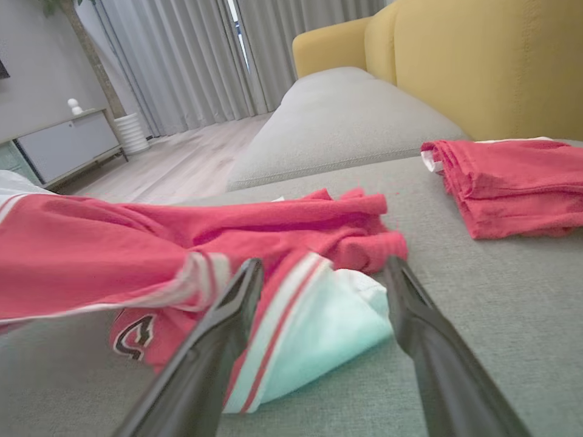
the spot at pixel (409,121) camera range (centimeters): 67
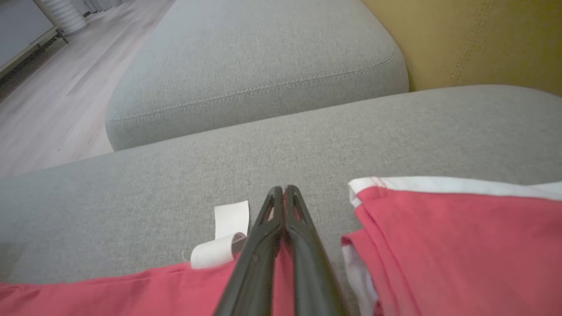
the spot at pixel (131,101) camera range (centimeters): 36
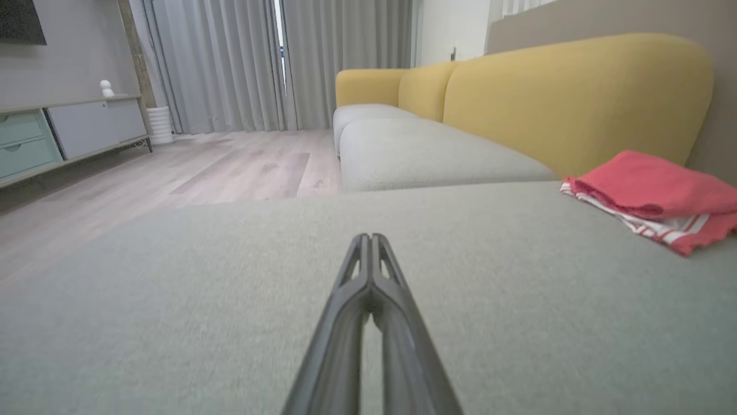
the spot at pixel (430,22) camera range (centimeters): 262
